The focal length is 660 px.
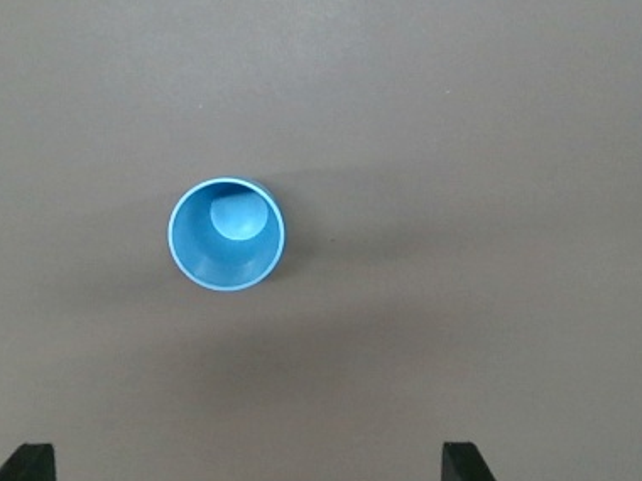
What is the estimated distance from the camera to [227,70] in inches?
20.72

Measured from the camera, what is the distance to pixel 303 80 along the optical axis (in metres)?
0.531

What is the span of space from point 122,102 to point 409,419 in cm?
37.5

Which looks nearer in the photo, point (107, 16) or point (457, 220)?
point (107, 16)

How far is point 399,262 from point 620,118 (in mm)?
219

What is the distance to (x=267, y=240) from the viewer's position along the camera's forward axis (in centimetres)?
52.5

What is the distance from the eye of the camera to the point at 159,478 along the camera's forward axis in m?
0.604

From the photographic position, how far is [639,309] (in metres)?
0.588

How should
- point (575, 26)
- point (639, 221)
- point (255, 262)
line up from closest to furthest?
point (255, 262), point (575, 26), point (639, 221)

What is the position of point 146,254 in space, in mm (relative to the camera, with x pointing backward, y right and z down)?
(-558, -151, 11)

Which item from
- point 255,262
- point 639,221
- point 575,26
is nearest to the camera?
point 255,262

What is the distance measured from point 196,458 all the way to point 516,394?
294 millimetres

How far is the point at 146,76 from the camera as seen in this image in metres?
0.525

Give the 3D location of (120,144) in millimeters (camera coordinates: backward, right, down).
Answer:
(-536, -167, -81)

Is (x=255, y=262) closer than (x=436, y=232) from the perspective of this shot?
Yes

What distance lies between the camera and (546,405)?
604mm

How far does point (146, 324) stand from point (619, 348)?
0.419 meters

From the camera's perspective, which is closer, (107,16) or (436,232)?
(107,16)

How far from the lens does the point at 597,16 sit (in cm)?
53.0

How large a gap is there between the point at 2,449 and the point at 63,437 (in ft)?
0.189

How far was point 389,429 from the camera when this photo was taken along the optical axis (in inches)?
23.76

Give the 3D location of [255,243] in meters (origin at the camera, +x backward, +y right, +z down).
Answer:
(-0.534, -0.054, 0.002)

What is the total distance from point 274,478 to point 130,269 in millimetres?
234
